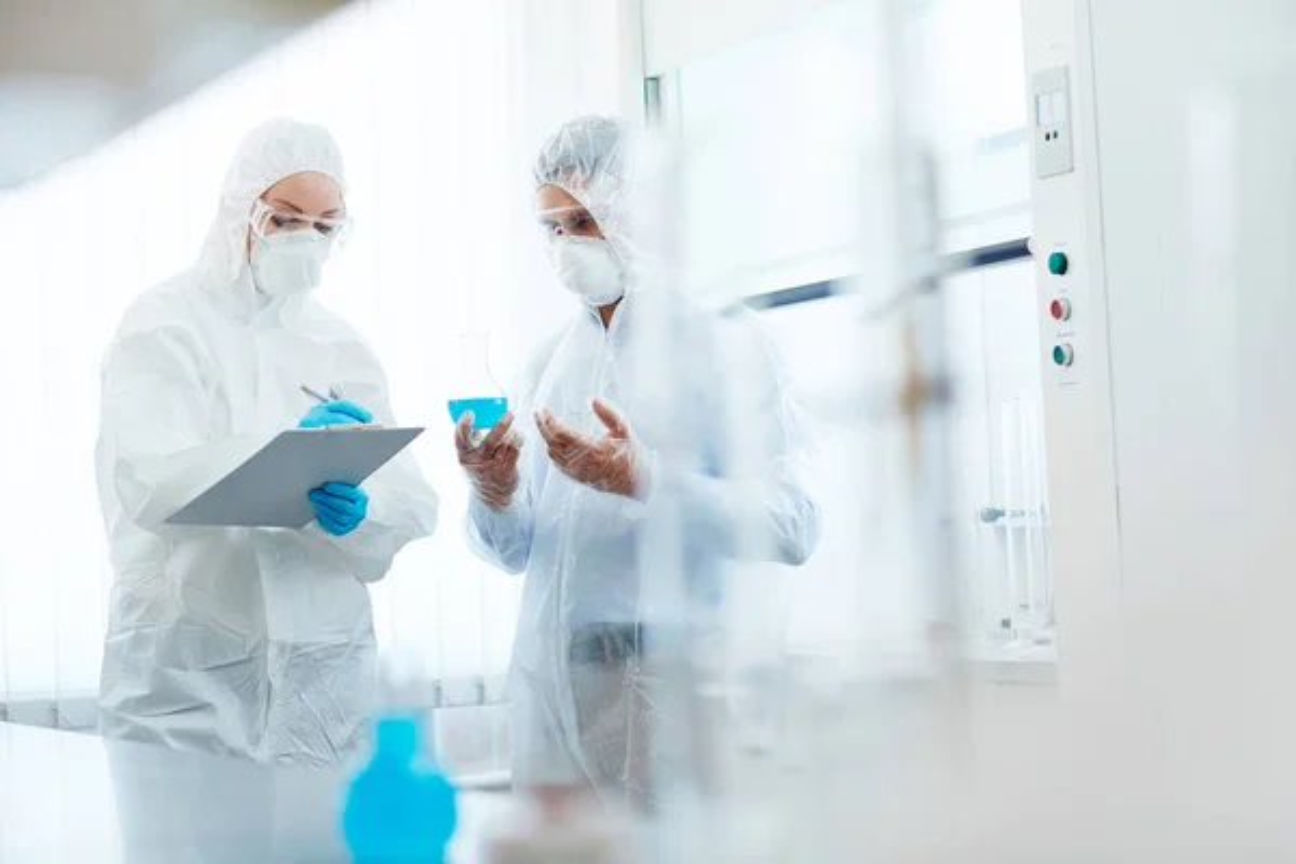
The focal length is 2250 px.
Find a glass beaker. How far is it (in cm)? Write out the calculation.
Location: (476, 385)
Opposite edges: (471, 333), (482, 428)
Span in pixels = √((482 - 471)² + (428 - 333)²) = 96 px
True span ≈ 12.0 cm
Distance from the camera = focal length × true span / span in pixels = 2250 × 12.0 / 96 = 281.2 cm
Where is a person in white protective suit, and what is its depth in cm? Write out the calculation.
Location: (612, 480)
Opposite edges: (599, 785), (625, 130)
Span in pixels = √((625 - 599)² + (785 - 130)²) = 656 px
True span ≈ 81.2 cm
Distance from the camera = focal length × true span / span in pixels = 2250 × 81.2 / 656 = 278.5 cm
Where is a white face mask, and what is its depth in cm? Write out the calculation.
Location: (290, 262)
Opposite edges: (253, 275), (331, 247)
Span in pixels = √((331 - 253)² + (275 - 247)²) = 83 px
True span ≈ 11.2 cm
Distance from the camera = focal length × true span / span in pixels = 2250 × 11.2 / 83 = 303.6 cm
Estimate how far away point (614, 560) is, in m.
2.786
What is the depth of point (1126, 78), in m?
2.966
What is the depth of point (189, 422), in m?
2.942
